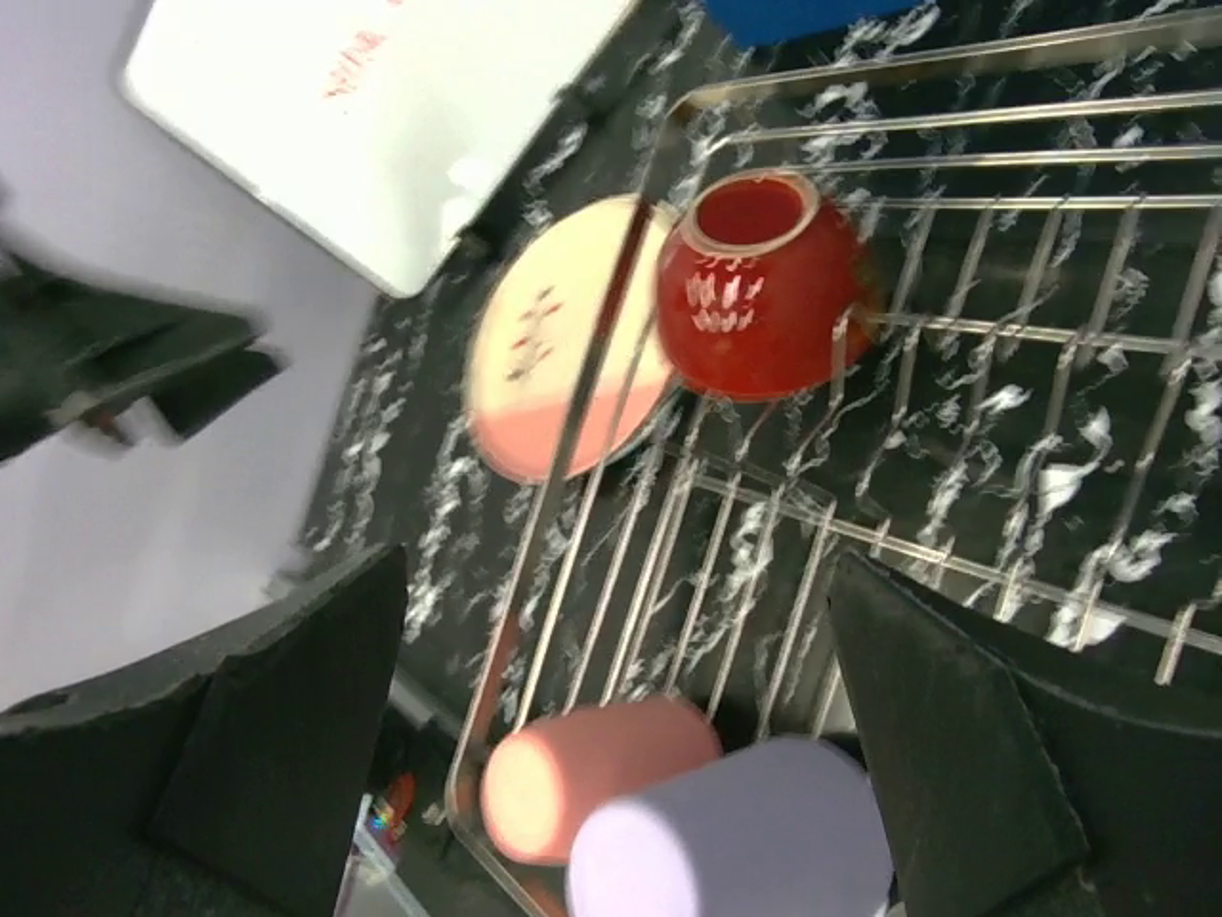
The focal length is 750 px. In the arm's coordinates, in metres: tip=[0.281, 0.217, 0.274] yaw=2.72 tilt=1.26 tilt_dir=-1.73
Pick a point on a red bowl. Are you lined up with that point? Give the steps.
Red bowl: at (760, 268)
Spot straight below the gripper: (977, 632)
Error right in the image ≈ -0.039 m
Error up in the image ≈ 0.152 m
Image right, in the arm's axes = (cos(yaw), sin(yaw)) = (cos(2.72), sin(2.72)) = (-0.912, 0.409)
Image up, in the arm's axes = (-sin(yaw), cos(yaw)) = (-0.409, -0.912)
Move = error right × image right + error up × image up = -0.039 × (-0.912, 0.409) + 0.152 × (-0.409, -0.912) = (-0.027, -0.155) m
Goal = tip + move = (0.281, 0.217) + (-0.027, -0.155) = (0.254, 0.062) m
Distance to move = √((-0.027)² + (-0.155)²) = 0.157 m
Lined up (within 0.02 m)? 0.157 ≥ 0.02, so no
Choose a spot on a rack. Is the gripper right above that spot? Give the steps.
Rack: at (1079, 358)
Spot straight below the gripper: (977, 632)
Error right in the image ≈ 0.061 m
Error up in the image ≈ 0.119 m
Image right, in the arm's axes = (cos(yaw), sin(yaw)) = (cos(2.72), sin(2.72)) = (-0.912, 0.409)
Image up, in the arm's axes = (-sin(yaw), cos(yaw)) = (-0.409, -0.912)
Move = error right × image right + error up × image up = 0.061 × (-0.912, 0.409) + 0.119 × (-0.409, -0.912) = (-0.104, -0.084) m
Goal = tip + move = (0.281, 0.217) + (-0.104, -0.084) = (0.177, 0.133) m
Distance to move = √((-0.104)² + (-0.084)²) = 0.134 m
Lined up (within 0.02 m)? 0.134 ≥ 0.02, so no
